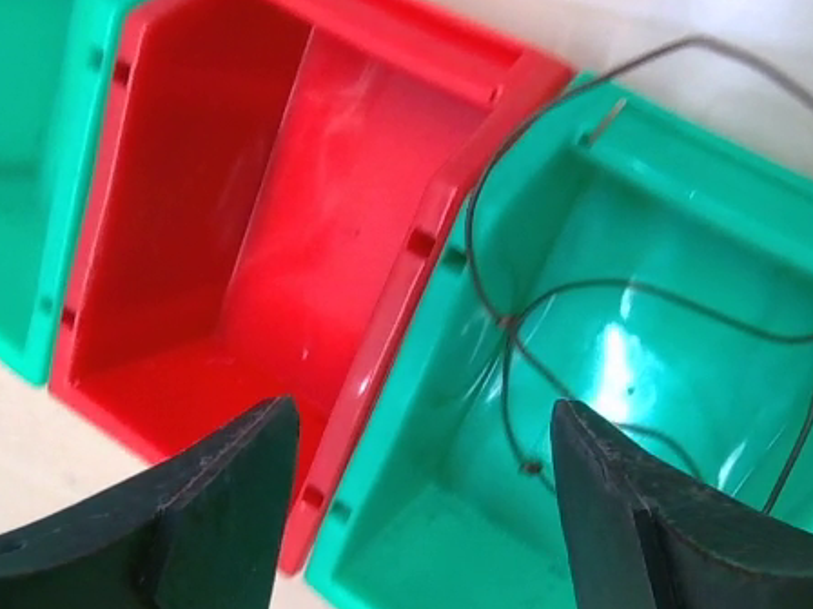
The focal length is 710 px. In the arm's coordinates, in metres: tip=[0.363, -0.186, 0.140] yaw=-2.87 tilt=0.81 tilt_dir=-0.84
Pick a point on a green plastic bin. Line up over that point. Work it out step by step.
Green plastic bin: at (438, 550)
Where the gripper would land: (575, 324)
Gap right in the image ≈ -0.041 m
Gap up in the image ≈ -0.081 m
Image right, in the arm's axes = (cos(yaw), sin(yaw)) = (cos(-2.87), sin(-2.87)) = (-0.963, -0.268)
Image up, in the arm's axes = (-sin(yaw), cos(yaw)) = (0.268, -0.963)
Move = gap right · image right + gap up · image up = -0.041 · (-0.963, -0.268) + (-0.081) · (0.268, -0.963) = (0.018, 0.089) m
New position = tip + move = (0.363, -0.186) + (0.018, 0.089) = (0.381, -0.097) m
Distance to move = √(0.018² + 0.089²) = 0.091 m
Lined up before the move (within 0.02 m)? 0.091 ≥ 0.02, so no
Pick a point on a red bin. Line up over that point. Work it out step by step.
Red bin: at (305, 120)
Where the gripper would land: (575, 324)
Gap right in the image ≈ -0.108 m
Gap up in the image ≈ 0.077 m
Image right, in the arm's axes = (cos(yaw), sin(yaw)) = (cos(-2.87), sin(-2.87)) = (-0.963, -0.268)
Image up, in the arm's axes = (-sin(yaw), cos(yaw)) = (0.268, -0.963)
Move = gap right · image right + gap up · image up = -0.108 · (-0.963, -0.268) + 0.077 · (0.268, -0.963) = (0.125, -0.045) m
New position = tip + move = (0.363, -0.186) + (0.125, -0.045) = (0.488, -0.231) m
Distance to move = √(0.125² + (-0.045)²) = 0.133 m
Lined up before the move (within 0.02 m)? 0.133 ≥ 0.02, so no
